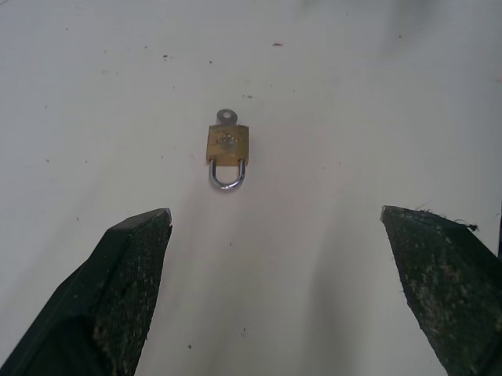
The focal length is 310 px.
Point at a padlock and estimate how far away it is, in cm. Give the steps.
Pixel: (227, 137)
Endpoints: (207, 149), (248, 149)
Size in the image = 248 - 207 = 41 px
Real size ≈ 2.3 cm
Distance from the camera = focal length · real size / size in the image = 310 · 2.3 / 41 = 17.4 cm
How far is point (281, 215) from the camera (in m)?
0.161
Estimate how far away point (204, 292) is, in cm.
14.0
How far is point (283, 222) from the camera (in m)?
0.159
